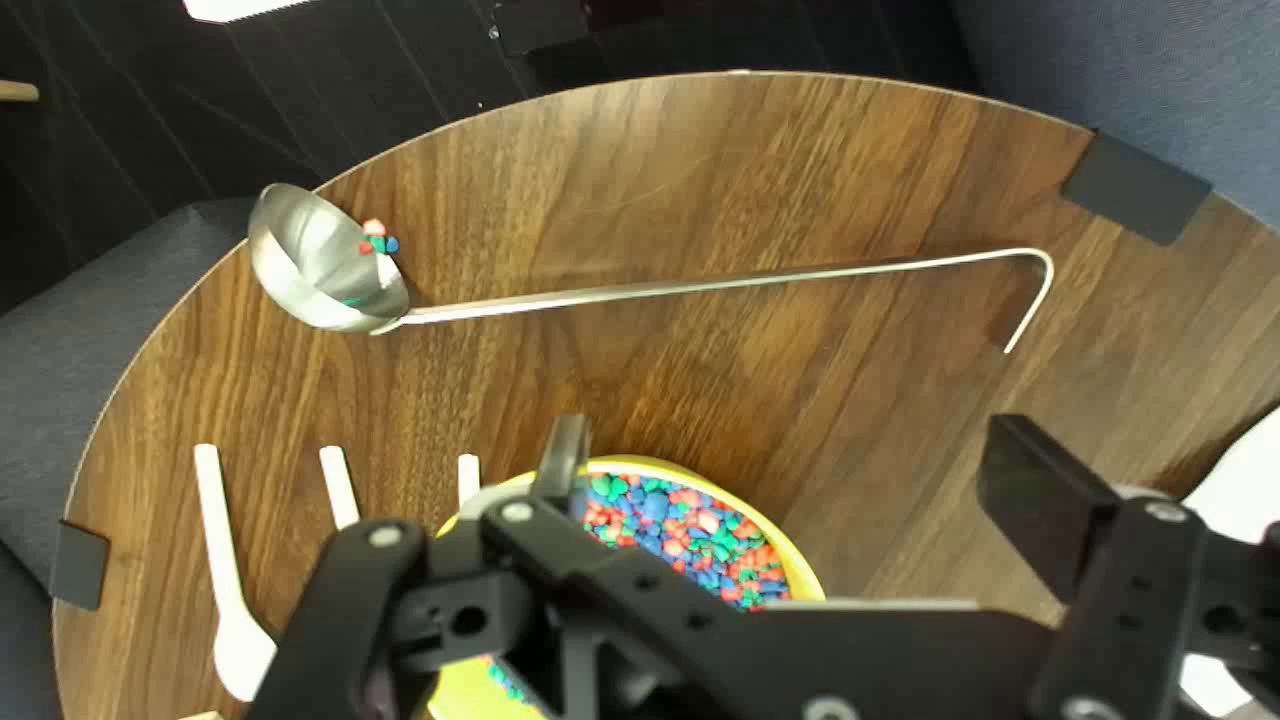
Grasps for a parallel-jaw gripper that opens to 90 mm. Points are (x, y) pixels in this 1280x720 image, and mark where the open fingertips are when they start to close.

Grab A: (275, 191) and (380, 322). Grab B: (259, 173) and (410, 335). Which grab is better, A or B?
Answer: B

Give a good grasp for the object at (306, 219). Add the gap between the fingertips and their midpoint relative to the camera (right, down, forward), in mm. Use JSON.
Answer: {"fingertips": [[314, 177], [343, 333]], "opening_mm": 63, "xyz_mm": [-126, -42, 294]}

